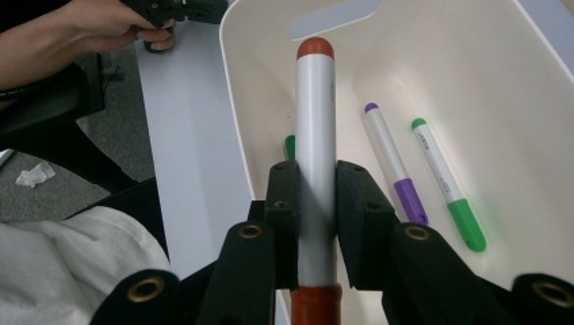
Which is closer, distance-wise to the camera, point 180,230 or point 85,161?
point 180,230

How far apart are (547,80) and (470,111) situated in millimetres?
78

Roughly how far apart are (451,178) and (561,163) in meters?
0.09

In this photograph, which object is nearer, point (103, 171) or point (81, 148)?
point (81, 148)

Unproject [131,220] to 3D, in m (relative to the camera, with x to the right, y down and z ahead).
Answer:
(-0.221, 0.082, 0.418)

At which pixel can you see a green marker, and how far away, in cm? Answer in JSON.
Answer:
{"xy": [448, 184], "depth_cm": 27.1}

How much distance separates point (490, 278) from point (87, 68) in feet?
5.25

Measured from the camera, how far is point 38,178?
1.18 meters

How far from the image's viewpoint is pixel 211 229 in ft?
1.03

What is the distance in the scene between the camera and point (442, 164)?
0.28 meters

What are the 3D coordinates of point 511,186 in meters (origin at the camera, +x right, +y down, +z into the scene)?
(0.177, 0.019, 0.231)

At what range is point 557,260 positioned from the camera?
20.3 centimetres

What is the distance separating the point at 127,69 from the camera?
1.29 m

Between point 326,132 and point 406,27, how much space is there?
23.1 centimetres

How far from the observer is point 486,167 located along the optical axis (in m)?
0.25

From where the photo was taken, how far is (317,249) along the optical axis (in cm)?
9.1

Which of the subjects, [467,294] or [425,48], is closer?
[467,294]

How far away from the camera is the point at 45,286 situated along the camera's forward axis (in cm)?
32.5
